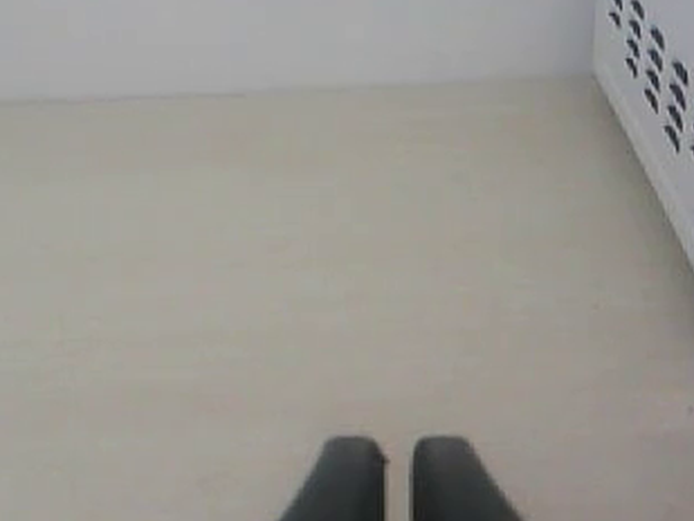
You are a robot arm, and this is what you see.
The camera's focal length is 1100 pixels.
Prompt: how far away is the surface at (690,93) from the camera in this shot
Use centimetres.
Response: 44.9 cm.

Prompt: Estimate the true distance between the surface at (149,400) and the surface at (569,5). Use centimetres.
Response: 35.0 cm.

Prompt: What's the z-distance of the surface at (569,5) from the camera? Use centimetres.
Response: 63.7 cm.

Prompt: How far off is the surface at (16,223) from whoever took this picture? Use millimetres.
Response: 571 mm.

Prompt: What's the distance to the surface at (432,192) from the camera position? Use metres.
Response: 0.568 m.

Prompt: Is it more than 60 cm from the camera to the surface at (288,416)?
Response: No.

